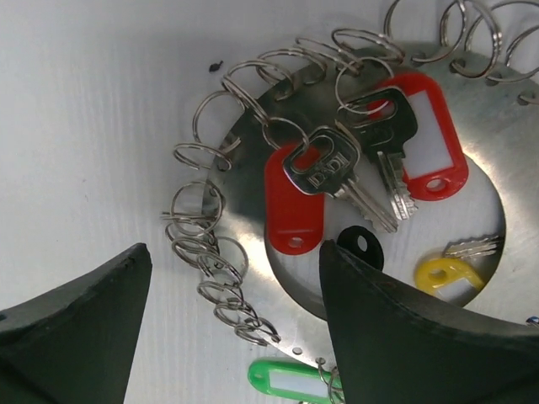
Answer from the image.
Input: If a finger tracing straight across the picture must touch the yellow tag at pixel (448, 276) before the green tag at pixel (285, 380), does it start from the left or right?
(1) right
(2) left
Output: 1
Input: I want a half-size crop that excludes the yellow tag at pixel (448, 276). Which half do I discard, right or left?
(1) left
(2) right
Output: 2
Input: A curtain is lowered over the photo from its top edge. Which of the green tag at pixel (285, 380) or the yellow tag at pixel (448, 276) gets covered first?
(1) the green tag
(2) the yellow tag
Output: 2
